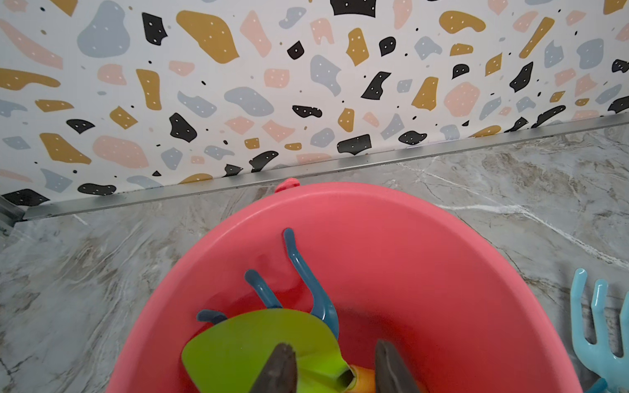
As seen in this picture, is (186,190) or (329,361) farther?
(186,190)

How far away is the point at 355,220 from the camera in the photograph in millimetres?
191

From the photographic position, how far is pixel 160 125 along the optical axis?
1.247ft

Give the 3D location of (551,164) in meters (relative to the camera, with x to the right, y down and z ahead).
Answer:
(0.360, -0.046, 0.392)

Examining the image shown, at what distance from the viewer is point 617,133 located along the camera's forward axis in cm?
41.6

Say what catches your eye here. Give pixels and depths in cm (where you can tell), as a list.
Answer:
- dark-blue rake (309, 285): 20.4 cm
- pink bucket (417, 216): 16.9 cm
- green spade (262, 357)

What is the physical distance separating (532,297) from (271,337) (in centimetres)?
14.7

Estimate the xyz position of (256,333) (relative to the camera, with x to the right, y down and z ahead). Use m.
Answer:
(-0.034, 0.078, 0.173)

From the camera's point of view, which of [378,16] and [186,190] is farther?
[186,190]

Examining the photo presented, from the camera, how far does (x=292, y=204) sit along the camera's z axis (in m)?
0.183

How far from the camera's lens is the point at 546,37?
13.60 inches

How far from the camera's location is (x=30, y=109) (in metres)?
0.345

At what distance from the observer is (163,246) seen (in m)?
0.380

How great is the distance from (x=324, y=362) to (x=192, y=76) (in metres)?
0.315

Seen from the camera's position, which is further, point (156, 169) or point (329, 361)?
point (156, 169)

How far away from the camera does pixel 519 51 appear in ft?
1.168

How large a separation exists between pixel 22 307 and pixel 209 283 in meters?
0.332

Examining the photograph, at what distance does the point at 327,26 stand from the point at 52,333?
43.8 centimetres
